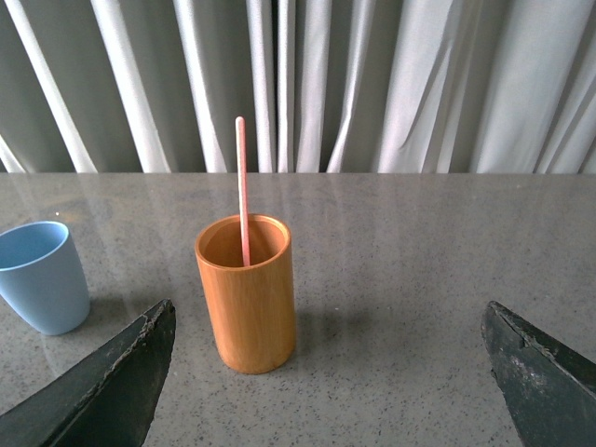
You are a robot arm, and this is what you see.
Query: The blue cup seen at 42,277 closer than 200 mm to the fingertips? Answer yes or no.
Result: No
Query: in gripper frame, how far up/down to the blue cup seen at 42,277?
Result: Down: 141 mm
